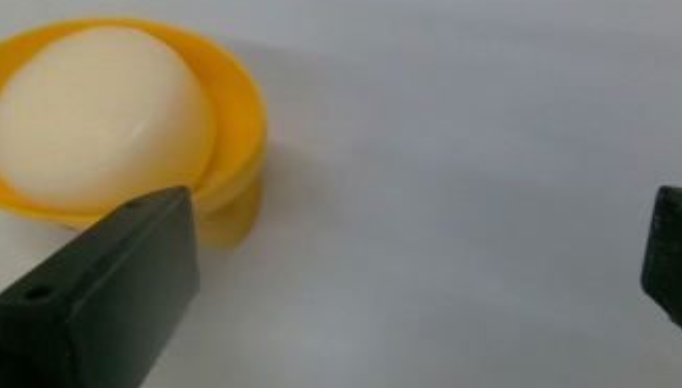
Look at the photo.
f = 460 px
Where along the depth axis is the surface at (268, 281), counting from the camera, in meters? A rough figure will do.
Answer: about 0.18 m
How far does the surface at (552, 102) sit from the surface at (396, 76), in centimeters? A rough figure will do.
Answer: about 7 cm
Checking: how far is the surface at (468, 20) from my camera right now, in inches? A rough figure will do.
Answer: about 8 in
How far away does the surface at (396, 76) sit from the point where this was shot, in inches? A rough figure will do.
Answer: about 8 in
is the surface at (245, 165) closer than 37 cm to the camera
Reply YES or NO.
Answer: YES
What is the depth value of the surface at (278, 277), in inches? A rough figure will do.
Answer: about 7 in
